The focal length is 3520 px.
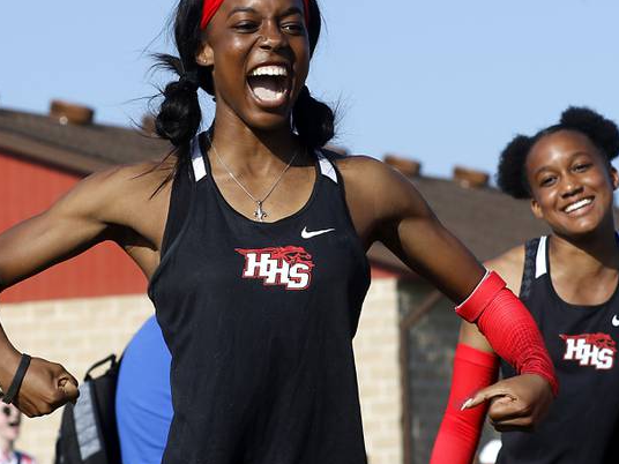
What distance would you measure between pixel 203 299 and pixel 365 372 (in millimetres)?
29104

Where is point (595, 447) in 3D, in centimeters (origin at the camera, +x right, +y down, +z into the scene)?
(89, 67, 1098)

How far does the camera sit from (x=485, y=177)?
60.1 meters

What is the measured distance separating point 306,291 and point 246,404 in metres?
0.30

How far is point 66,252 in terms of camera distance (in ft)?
28.1

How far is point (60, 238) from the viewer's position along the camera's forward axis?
8.50 metres

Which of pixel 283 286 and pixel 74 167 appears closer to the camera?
pixel 283 286

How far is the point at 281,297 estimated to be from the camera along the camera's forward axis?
26.7 ft

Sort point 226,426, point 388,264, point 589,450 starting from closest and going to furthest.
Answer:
1. point 226,426
2. point 589,450
3. point 388,264

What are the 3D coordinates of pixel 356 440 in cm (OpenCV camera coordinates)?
(11, 49, 832)

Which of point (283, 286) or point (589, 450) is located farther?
point (589, 450)

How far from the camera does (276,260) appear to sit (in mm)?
8197

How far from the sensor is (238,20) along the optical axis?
8.56 meters

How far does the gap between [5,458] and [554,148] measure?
11.2m

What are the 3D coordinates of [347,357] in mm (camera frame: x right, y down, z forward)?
(88, 295, 8295)

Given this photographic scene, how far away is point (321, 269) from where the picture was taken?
8.21 m

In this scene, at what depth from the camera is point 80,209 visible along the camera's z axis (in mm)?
8526

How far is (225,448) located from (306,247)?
52 centimetres

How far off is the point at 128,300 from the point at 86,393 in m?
27.4

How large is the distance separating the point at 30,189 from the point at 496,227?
353 inches

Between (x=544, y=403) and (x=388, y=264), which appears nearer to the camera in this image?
(x=544, y=403)

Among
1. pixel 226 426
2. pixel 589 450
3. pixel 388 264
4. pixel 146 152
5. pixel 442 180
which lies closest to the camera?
pixel 226 426

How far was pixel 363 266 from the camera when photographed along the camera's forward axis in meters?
8.40
